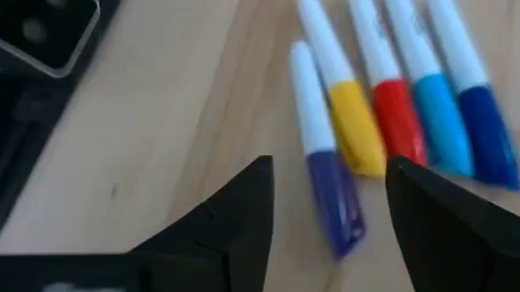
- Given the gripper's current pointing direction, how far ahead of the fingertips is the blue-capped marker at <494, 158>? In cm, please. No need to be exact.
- ~2cm
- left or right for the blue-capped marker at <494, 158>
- right
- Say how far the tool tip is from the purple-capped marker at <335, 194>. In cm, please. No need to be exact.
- ~2cm
